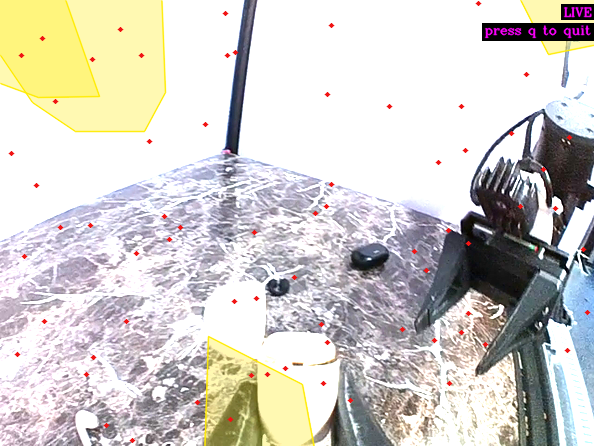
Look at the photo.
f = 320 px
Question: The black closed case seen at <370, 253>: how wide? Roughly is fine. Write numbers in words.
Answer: Thirty-four millimetres.

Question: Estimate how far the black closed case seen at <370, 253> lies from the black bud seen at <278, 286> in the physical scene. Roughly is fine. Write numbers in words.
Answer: One hundred forty-nine millimetres.

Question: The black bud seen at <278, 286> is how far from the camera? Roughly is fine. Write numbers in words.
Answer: Three hundred seventy-seven millimetres.

